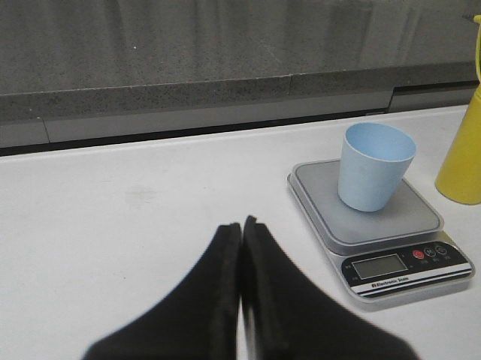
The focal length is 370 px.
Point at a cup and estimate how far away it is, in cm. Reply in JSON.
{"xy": [359, 187], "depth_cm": 40.0}
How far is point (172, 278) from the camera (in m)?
0.382
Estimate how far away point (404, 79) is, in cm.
64.6
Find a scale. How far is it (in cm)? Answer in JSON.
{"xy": [388, 253], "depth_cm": 39.9}
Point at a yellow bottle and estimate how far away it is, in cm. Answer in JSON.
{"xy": [458, 181], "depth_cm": 48.9}
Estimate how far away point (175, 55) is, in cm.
60.9
